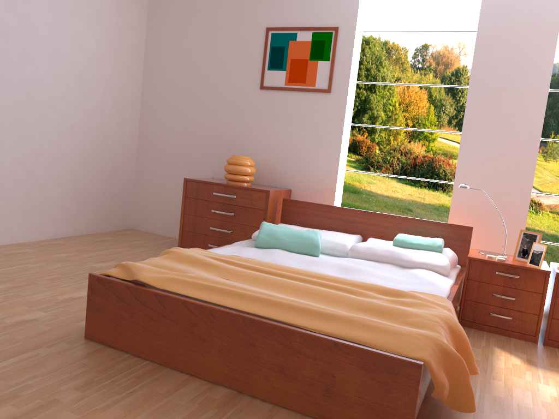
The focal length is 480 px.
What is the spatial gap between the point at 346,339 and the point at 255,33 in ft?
10.5

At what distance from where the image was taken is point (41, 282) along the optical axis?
2846 mm

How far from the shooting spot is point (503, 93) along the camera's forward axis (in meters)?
3.38

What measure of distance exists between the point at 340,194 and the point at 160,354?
244 cm

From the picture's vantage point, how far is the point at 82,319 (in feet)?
7.72

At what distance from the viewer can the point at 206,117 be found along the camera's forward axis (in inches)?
174

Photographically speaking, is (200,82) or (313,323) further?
(200,82)

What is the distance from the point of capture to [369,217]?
11.7 feet

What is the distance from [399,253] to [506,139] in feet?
4.00

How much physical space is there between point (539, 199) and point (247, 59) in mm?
3367

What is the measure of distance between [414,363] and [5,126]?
10.8 ft

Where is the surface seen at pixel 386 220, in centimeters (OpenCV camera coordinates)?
(78, 8, 352)

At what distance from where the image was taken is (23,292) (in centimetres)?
265

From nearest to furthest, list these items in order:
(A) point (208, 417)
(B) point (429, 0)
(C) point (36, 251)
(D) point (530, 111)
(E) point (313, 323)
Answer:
(A) point (208, 417) < (E) point (313, 323) < (D) point (530, 111) < (C) point (36, 251) < (B) point (429, 0)

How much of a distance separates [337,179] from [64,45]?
2.43 m

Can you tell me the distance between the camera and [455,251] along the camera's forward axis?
333 cm

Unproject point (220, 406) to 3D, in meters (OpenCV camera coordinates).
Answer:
(-0.21, 0.69, 1.70)

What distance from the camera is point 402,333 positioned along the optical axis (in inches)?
66.4

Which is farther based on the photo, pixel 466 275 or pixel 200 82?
pixel 200 82

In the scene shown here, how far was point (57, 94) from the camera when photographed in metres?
3.87

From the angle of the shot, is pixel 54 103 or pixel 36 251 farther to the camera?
pixel 54 103

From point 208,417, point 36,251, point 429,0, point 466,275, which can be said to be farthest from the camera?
point 429,0

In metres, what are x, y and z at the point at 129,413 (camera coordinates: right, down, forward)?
(-0.50, 0.67, 1.60)
